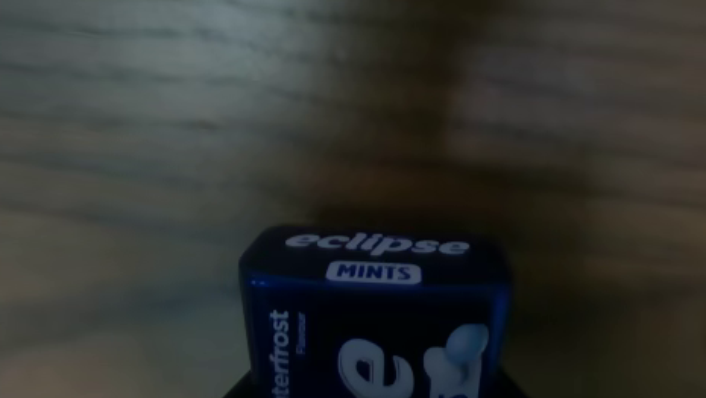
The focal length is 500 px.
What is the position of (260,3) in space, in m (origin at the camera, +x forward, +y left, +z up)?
(0.091, 0.016, 0.035)

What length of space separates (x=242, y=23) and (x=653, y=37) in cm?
7.5

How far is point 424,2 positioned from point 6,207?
91mm

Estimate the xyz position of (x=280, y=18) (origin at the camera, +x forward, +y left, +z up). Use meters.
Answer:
(0.091, 0.013, 0.032)

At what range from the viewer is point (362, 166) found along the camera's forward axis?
0.097m

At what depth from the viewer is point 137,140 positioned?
99 mm

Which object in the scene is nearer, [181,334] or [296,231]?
[296,231]

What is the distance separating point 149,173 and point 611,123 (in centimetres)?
9.0

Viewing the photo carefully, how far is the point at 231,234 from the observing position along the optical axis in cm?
10.3

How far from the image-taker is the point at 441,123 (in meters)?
0.094

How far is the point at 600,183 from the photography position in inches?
3.73

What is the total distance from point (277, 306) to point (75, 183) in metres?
0.060

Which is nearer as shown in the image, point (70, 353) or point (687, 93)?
point (687, 93)

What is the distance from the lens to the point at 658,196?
0.310 ft

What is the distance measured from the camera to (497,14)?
8.8 centimetres

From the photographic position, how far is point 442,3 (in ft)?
0.290
